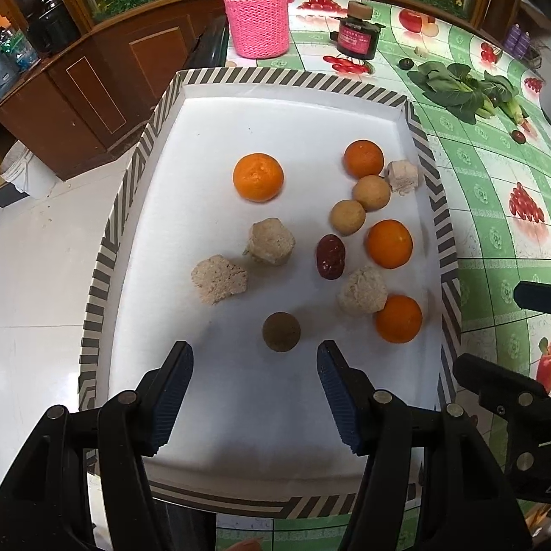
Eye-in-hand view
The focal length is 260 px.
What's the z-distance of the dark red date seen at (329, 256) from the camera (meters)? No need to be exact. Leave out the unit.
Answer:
0.15
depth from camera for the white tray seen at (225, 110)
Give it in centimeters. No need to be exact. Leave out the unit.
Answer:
21
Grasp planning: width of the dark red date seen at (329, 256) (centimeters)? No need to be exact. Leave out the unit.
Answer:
2
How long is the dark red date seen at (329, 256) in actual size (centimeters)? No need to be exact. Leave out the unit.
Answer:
3
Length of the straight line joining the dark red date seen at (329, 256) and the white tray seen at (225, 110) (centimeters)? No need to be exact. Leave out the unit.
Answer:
17
